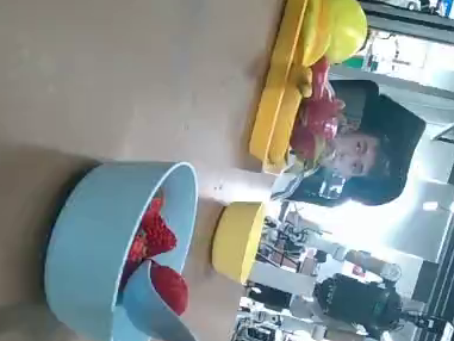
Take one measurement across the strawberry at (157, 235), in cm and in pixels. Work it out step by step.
Real size ≈ 2.5 cm
Edge pixels: (154, 214), (161, 252)
Size in pixels = sqrt((161 - 154)^2 + (252 - 214)^2) = 39 px
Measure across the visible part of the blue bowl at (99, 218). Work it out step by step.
Real size ≈ 9.6 cm
Edge pixels: (78, 333), (157, 162)
Size in pixels = sqrt((157 - 78)^2 + (333 - 162)^2) = 188 px
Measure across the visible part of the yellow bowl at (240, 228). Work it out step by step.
Real size ≈ 10.1 cm
Edge pixels: (226, 275), (246, 201)
Size in pixels = sqrt((246 - 226)^2 + (275 - 201)^2) = 77 px
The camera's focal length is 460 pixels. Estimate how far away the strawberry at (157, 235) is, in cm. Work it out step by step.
Depth = focal length * real size / size in pixels = 460 * 2.5 / 39 = 29.5 cm
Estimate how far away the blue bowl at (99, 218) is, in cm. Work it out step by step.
Depth = focal length * real size / size in pixels = 460 * 9.6 / 188 = 23.5 cm
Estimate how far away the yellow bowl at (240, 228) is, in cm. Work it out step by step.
Depth = focal length * real size / size in pixels = 460 * 10.1 / 77 = 60.3 cm
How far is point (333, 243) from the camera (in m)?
2.632
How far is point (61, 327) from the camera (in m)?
0.276
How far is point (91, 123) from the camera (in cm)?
24.7
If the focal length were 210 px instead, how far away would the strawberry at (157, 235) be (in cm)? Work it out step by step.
Depth = focal length * real size / size in pixels = 210 * 2.5 / 39 = 13.5 cm
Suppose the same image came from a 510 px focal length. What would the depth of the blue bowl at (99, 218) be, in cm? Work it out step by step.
Depth = focal length * real size / size in pixels = 510 * 9.6 / 188 = 26.0 cm
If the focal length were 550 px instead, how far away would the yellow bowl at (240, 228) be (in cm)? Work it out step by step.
Depth = focal length * real size / size in pixels = 550 * 10.1 / 77 = 72.1 cm
